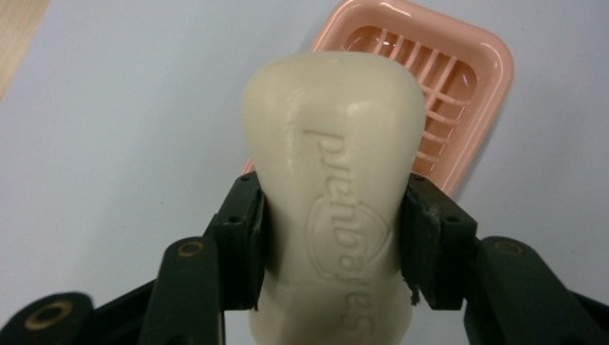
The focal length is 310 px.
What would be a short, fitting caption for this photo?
Gripper holding soap above a pink dish

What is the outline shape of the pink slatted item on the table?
Rectangle with rounded corners

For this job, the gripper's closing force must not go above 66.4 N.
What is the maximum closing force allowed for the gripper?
66.4 N

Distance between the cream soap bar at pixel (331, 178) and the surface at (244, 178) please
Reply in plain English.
approx 3.2 cm

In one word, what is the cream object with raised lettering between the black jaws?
Soap

